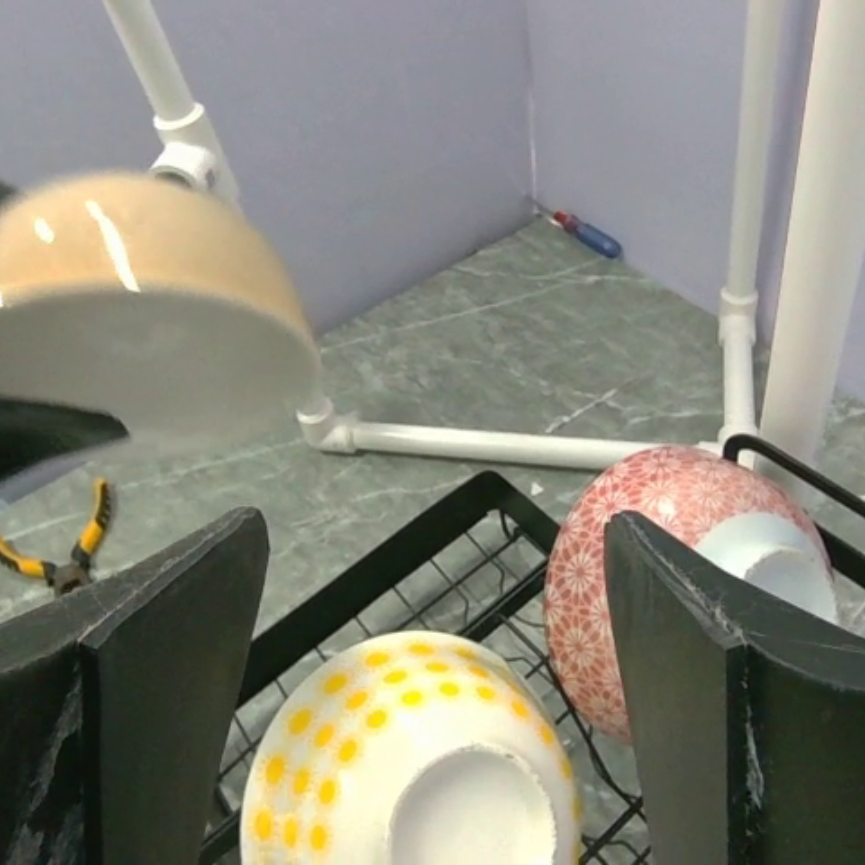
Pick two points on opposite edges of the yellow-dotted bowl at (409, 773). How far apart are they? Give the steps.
Actual span ≈ 10.0 cm
Opposite edges: (258, 748), (561, 748)
Span in the image = 561 - 258 = 303 px
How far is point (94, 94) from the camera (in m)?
0.625
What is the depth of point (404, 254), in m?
0.890
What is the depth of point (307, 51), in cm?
70.8
